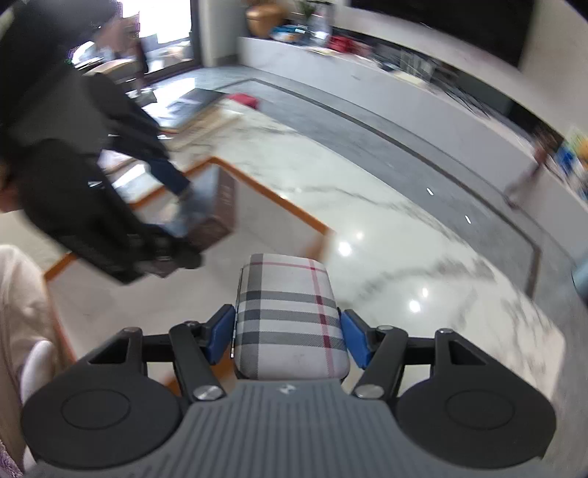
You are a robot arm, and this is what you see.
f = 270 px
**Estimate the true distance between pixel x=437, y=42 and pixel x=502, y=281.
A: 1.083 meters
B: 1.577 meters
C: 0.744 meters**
B

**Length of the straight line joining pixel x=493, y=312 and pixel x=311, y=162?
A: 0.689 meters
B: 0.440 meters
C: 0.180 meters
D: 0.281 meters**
B

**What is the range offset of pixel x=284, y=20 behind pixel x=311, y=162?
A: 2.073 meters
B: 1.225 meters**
B

